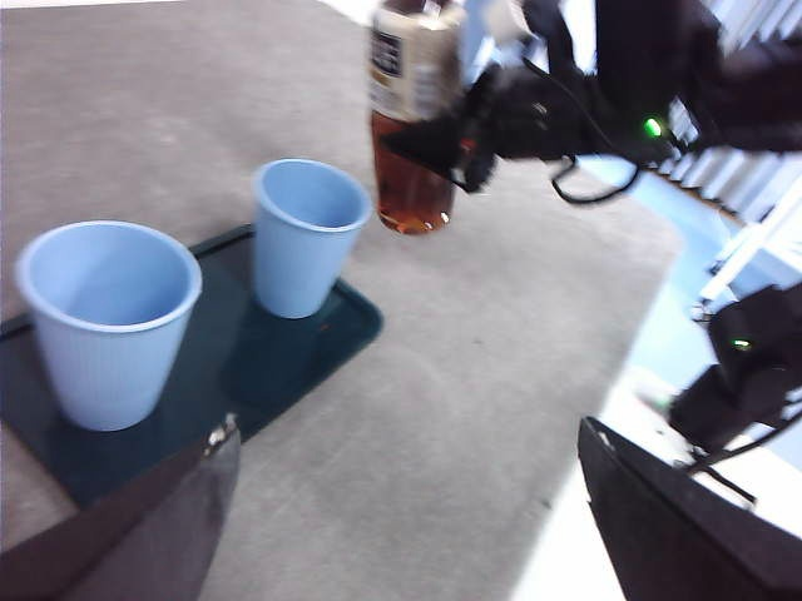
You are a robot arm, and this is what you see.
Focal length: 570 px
Exercise: find the lateral displacement from the fingertips to the dark tray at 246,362. Use cm.
left: 12.6
my fingertips and the blue cup at 313,207: how far apart in cm? Digits only.
38.1
